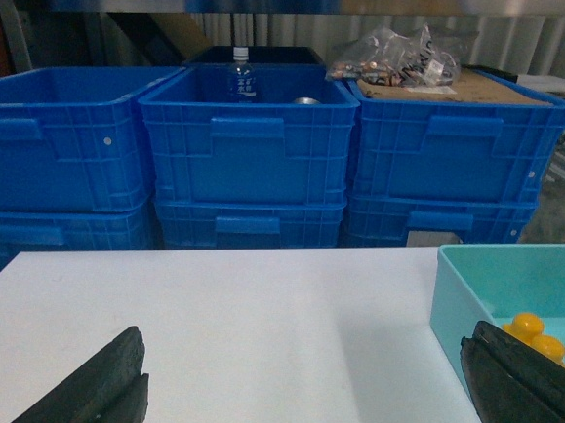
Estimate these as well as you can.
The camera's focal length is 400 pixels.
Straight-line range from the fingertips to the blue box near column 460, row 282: 32.2 centimeters.
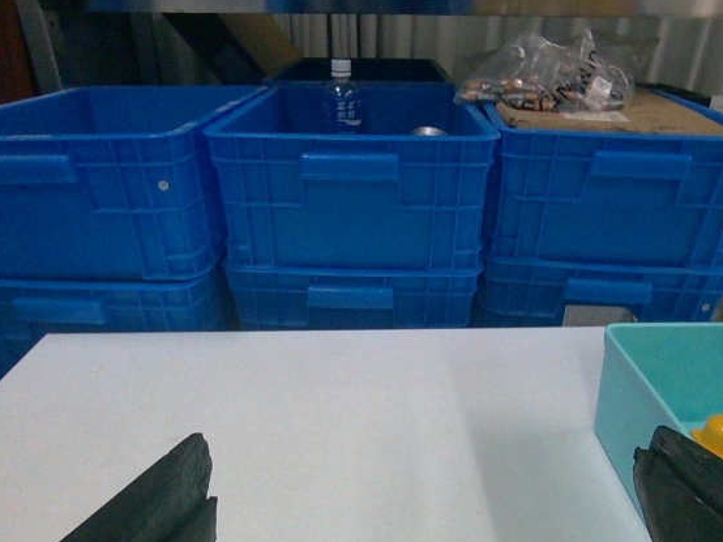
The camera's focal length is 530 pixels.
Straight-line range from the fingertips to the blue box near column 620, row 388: 34.5 centimeters.
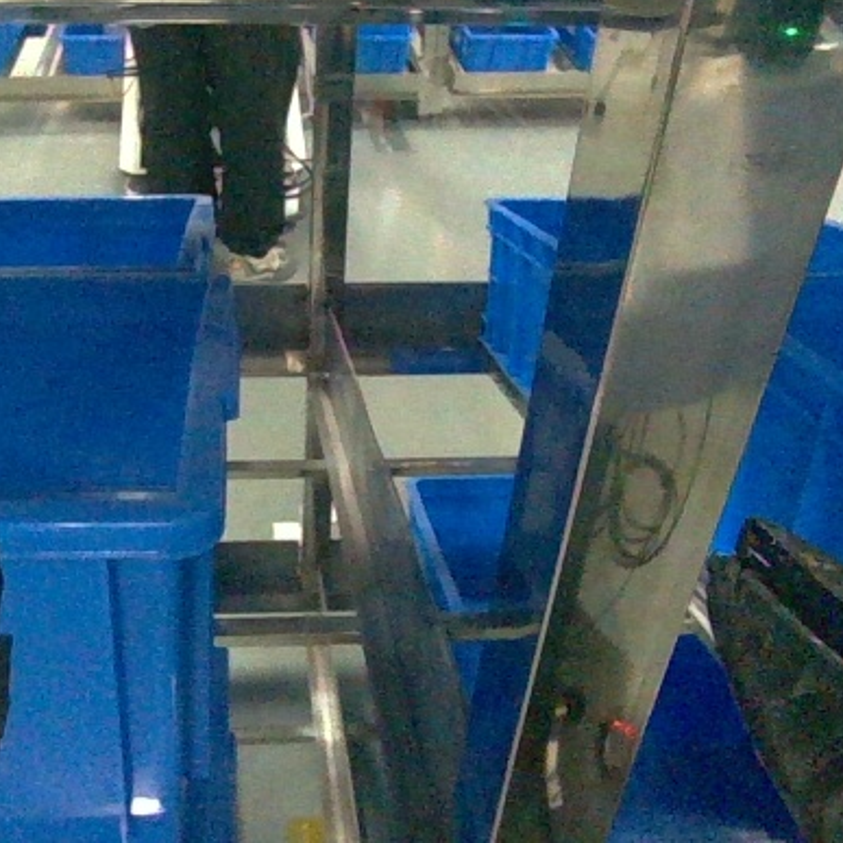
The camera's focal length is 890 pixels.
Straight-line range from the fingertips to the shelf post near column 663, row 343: 11.2 centimeters.
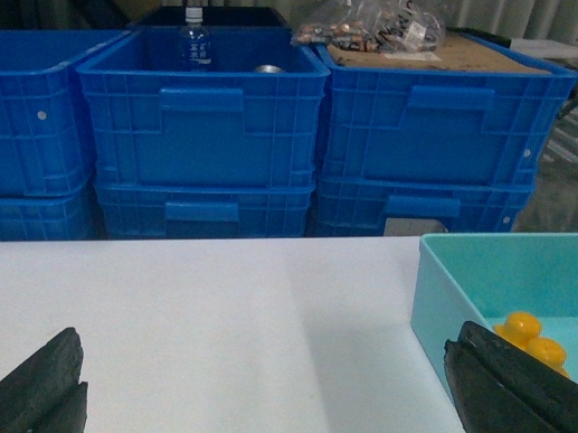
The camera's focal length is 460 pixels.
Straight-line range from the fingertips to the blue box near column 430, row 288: 35.1 centimeters.
